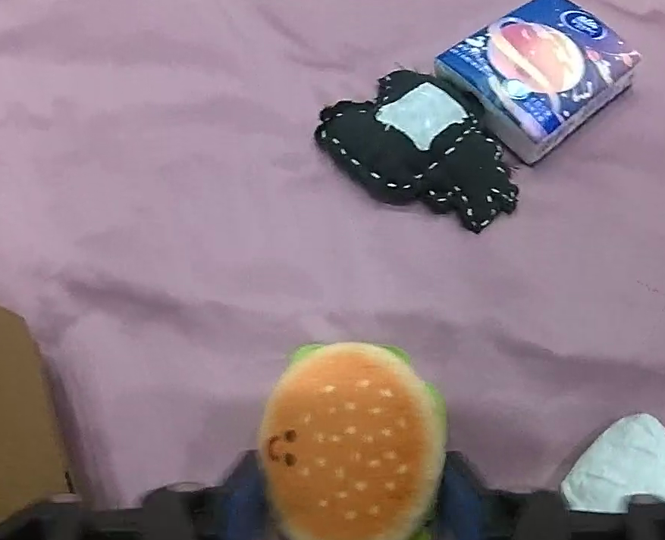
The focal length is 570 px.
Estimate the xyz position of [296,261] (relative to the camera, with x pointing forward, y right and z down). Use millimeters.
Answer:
(185, -12, -3)

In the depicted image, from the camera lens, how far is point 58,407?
0.568 ft

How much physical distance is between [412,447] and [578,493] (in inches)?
2.11

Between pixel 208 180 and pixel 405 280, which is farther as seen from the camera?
pixel 208 180

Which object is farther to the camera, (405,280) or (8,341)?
(405,280)

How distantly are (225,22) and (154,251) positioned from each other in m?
0.112

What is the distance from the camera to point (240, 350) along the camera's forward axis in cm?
17.5

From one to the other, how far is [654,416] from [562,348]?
0.037m

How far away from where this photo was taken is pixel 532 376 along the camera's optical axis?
0.539 feet

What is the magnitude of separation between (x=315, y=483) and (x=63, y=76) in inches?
8.44

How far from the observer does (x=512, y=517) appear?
9.7 centimetres

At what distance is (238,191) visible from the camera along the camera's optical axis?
197 mm

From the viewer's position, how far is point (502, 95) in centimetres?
19.0

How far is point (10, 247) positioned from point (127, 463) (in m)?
0.101

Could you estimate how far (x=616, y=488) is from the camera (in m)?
0.130

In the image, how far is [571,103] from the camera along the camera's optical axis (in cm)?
18.8

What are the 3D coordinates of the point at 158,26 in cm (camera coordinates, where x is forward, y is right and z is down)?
(23.6, -8.0, -11.4)

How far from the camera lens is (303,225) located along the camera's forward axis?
190 millimetres

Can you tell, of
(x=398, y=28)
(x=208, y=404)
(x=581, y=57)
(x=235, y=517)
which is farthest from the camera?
(x=398, y=28)

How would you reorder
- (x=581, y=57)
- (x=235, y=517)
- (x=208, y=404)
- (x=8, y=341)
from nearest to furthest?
(x=235, y=517) → (x=8, y=341) → (x=208, y=404) → (x=581, y=57)

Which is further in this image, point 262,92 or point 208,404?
point 262,92

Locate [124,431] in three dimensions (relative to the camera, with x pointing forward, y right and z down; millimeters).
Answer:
(169, -68, 51)

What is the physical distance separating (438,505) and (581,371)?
6.8 cm
